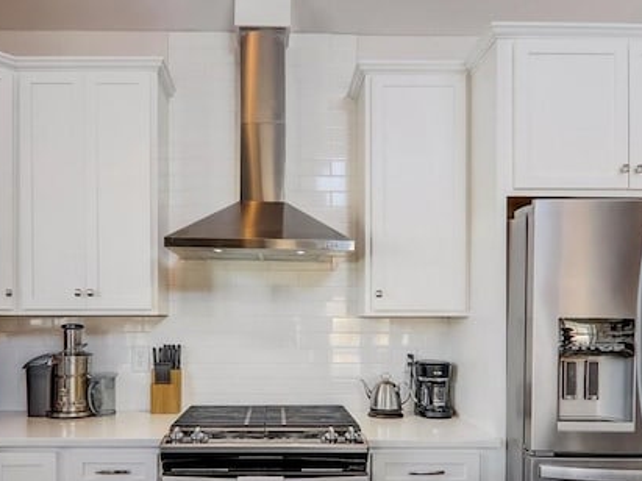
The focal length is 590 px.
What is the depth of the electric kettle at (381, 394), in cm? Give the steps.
Opposite edges: (365, 397), (408, 397)
Real span across the line of sight ~ 20.4 cm
Apparent span = 408 - 365 = 43 px
Distance = focal length * real span / apparent span = 590 * 20.4 / 43 = 279.9 cm
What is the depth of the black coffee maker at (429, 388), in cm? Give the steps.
Opposite edges: (431, 359), (431, 418)
Real span across the line of sight ~ 27.9 cm
Apparent span = 418 - 359 = 59 px
Distance = focal length * real span / apparent span = 590 * 27.9 / 59 = 279.0 cm
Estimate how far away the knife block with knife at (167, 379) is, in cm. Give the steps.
Opposite edges: (166, 343), (165, 414)
Real span across the line of sight ~ 34.3 cm
Apparent span = sqrt((166 - 165)**2 + (414 - 343)**2) = 71 px
Distance = focal length * real span / apparent span = 590 * 34.3 / 71 = 285.0 cm
